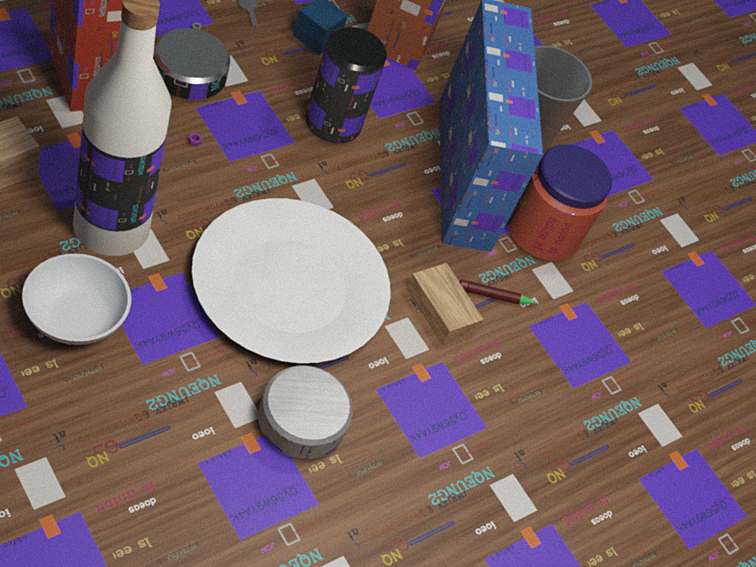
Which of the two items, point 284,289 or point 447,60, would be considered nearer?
point 284,289

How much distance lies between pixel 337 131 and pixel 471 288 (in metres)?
0.234

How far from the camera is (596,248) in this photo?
141.7cm

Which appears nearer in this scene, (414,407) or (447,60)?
(414,407)

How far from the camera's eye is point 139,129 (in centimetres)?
110.4

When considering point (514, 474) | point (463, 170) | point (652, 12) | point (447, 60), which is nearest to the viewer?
point (514, 474)

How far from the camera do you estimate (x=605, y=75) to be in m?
1.595

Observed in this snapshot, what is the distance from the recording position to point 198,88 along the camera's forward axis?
137.5 cm

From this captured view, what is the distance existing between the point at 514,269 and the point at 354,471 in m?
0.321

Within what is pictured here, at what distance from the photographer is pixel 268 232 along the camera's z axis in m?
1.303

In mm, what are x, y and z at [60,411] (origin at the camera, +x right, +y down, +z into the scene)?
(-287, 116, 1134)

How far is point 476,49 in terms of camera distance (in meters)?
1.350

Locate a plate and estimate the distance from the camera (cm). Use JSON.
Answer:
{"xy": [291, 280], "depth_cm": 127.9}

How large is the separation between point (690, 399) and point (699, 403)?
0.033 feet

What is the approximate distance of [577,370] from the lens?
4.293 feet

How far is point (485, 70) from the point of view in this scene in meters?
1.297

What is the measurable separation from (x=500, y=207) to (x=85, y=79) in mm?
453

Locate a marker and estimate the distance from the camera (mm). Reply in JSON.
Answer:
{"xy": [495, 292], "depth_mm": 1328}

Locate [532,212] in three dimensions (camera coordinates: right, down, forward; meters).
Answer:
(0.165, -0.075, 1.342)
